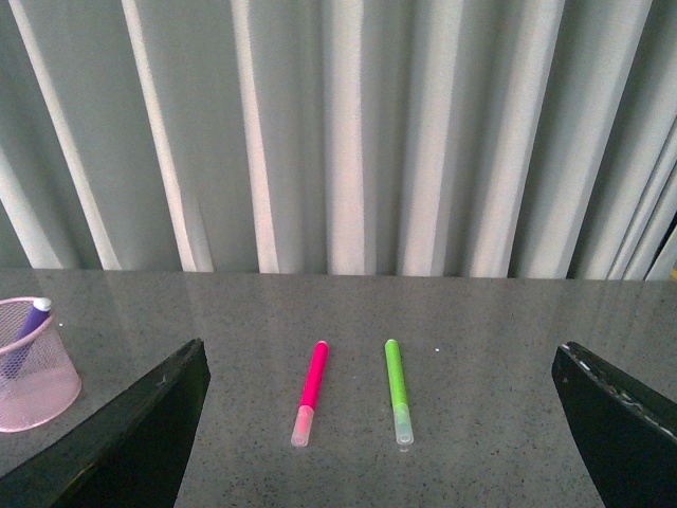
In camera coordinates, pixel (x=214, y=422) has a depth of 41.3 centimetres.
Pixel (x=646, y=104) sits 51.5 centimetres from the camera.
The distance from the camera to pixel (x=266, y=98) is 53.0 centimetres.
How much farther pixel (x=544, y=302) is than pixel (x=489, y=16) from the camera: 9.5 centimetres.
In camera coordinates, pixel (x=251, y=211) has a depth of 65.1 centimetres.
Pixel (x=657, y=202) appears at a camera distance of 57.2 centimetres.
The 3D distance between pixel (x=544, y=302) and pixel (x=657, y=202) comes to 20.2 centimetres.
